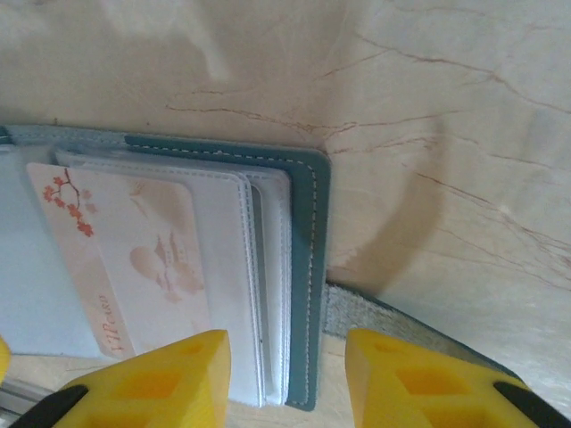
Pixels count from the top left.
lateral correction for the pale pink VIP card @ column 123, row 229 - Left.
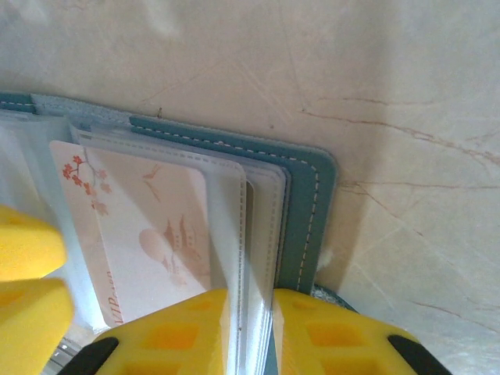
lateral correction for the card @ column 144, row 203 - Left.
